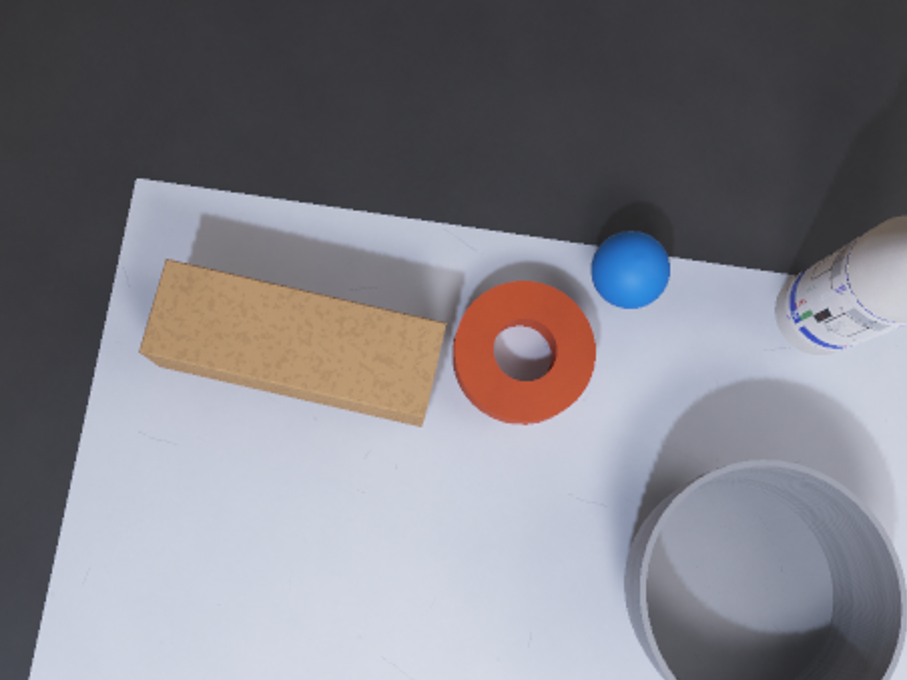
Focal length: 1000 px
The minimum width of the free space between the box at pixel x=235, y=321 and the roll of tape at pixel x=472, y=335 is 0.6 centimeters.
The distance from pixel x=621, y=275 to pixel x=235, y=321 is 18.8 centimeters.
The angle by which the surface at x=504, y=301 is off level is 0°.
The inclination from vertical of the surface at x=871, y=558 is 5°.
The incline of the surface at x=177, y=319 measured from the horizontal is 0°.
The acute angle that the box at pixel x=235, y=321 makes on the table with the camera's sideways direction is 12°.
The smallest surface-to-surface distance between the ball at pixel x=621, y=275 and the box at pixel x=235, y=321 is 8.1 centimeters.
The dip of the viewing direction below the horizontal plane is 79°.
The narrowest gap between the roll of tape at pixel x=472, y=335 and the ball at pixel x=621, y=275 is 1.3 centimeters.
